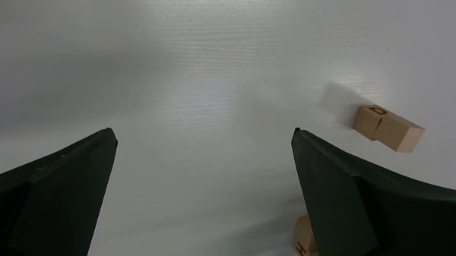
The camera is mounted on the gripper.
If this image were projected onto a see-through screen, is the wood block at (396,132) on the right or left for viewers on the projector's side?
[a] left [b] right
b
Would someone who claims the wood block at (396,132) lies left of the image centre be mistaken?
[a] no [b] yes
b
